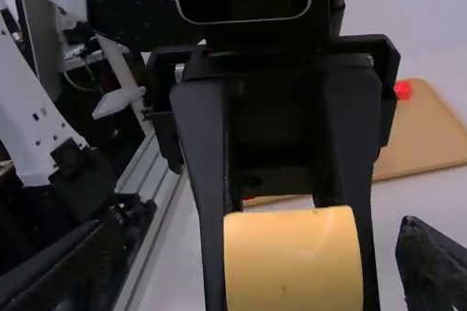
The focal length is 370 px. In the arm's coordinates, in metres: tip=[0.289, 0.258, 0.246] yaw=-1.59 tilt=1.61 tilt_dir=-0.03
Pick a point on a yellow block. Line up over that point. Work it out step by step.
Yellow block: pixel (292, 261)
Where the gripper would land: (252, 238)
Offset right in the picture ≈ 0.010 m
Offset up in the picture ≈ -0.010 m
Picture right, in the arm's axes = (cos(yaw), sin(yaw)) = (cos(-1.59), sin(-1.59)) = (-0.019, -1.000)
Picture up, in the arm's axes = (-sin(yaw), cos(yaw)) = (1.000, -0.019)
Move = offset right × picture right + offset up × picture up = 0.010 × (-0.019, -1.000) + (-0.010) × (1.000, -0.019) = (-0.010, -0.010) m
New position = tip + move = (0.289, 0.258) + (-0.010, -0.010) = (0.279, 0.248) m
Length of the move = √((-0.010)² + (-0.010)²) = 0.014 m
Lined up to begin with (within 0.02 m)? 0.014 < 0.02, so yes
